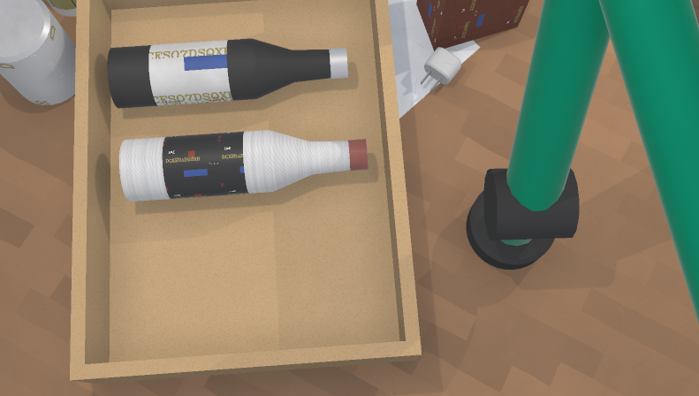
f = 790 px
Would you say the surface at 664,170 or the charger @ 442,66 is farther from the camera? the charger @ 442,66
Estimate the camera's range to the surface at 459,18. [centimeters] ~77.6 cm
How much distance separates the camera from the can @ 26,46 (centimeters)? ~71.5 cm
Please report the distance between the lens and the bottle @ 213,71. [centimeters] ~76.3 cm
